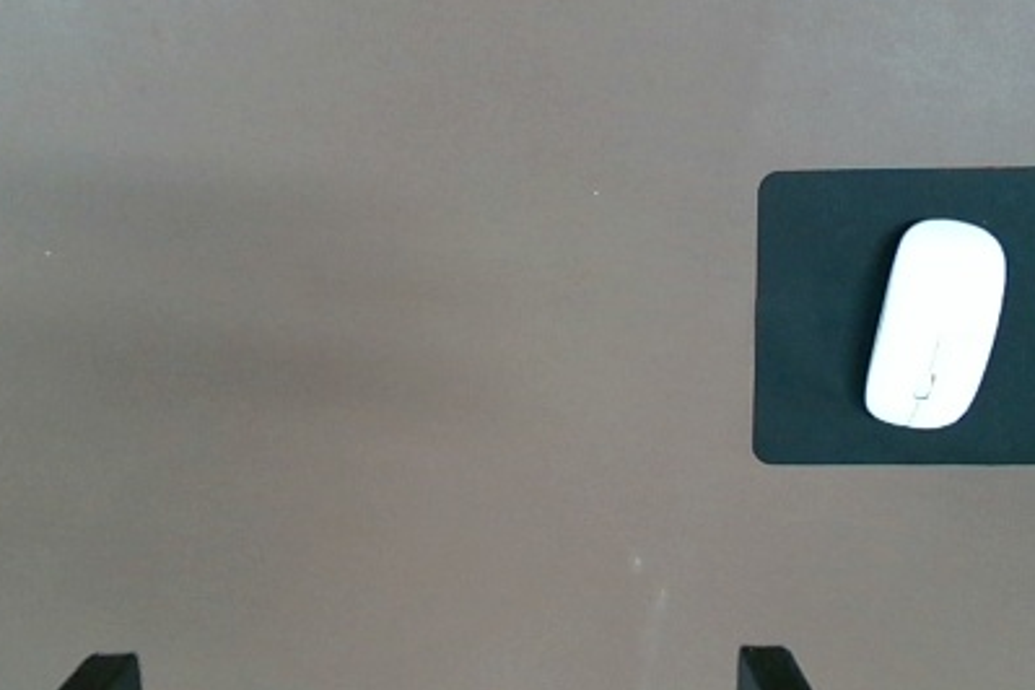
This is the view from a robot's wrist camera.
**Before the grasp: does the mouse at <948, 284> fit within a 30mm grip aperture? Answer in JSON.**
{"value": false}

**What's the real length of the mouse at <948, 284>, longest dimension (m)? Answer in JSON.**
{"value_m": 0.109}

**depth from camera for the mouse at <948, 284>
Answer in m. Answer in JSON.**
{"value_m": 0.509}

